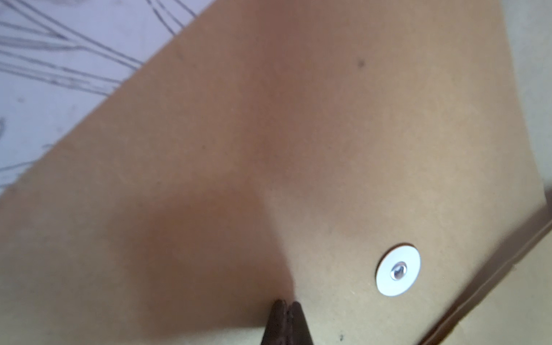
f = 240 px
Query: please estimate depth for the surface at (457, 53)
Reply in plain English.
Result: 89 millimeters.
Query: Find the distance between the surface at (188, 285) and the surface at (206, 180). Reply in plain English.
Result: I get 33 millimeters.
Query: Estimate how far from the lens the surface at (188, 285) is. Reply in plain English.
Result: It's roughly 80 millimeters from the lens.
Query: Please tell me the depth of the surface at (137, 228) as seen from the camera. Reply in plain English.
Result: The camera is 71 millimeters from the surface at (137, 228).
